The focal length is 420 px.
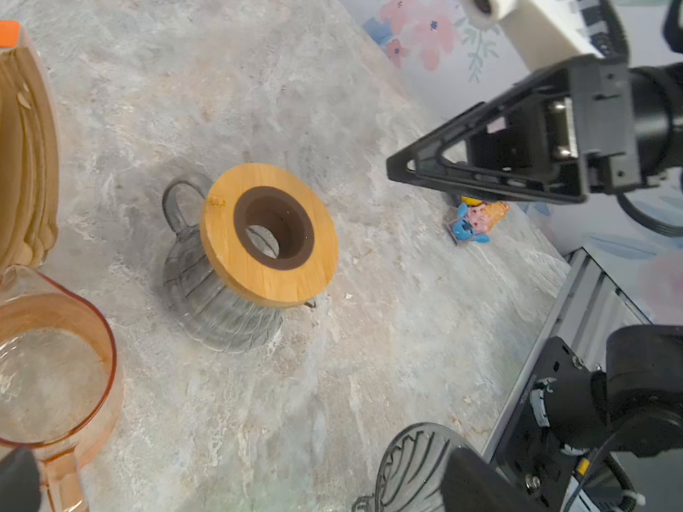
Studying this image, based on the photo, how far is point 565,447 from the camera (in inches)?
19.76

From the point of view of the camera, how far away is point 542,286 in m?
0.641

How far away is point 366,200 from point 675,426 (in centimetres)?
31.6

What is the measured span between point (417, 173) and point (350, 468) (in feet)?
0.773

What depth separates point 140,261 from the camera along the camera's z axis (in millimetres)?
327

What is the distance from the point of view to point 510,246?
0.643 metres

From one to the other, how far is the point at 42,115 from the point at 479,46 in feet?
2.103

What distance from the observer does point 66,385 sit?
0.262 meters

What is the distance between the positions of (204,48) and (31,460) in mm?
495

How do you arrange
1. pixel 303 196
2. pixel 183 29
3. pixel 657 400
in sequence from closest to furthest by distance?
pixel 303 196
pixel 657 400
pixel 183 29

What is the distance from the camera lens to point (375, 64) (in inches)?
26.49

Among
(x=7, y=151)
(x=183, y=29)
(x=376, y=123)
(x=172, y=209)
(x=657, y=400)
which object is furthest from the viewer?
(x=376, y=123)

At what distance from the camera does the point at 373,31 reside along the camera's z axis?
0.760m

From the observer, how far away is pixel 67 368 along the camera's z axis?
265mm

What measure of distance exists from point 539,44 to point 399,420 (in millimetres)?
300

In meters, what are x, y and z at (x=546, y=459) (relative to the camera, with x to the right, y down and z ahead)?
(0.192, 0.186, 0.486)

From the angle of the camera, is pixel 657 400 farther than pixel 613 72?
Yes

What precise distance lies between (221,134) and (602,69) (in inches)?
12.83

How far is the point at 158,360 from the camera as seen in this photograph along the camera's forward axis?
1.003 ft

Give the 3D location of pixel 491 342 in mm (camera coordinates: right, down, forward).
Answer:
(160, 89, 533)

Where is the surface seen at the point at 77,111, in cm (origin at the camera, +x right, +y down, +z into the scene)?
(-24.8, -12.8, 34.6)

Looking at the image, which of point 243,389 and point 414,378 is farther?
point 414,378

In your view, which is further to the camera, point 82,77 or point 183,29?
point 183,29
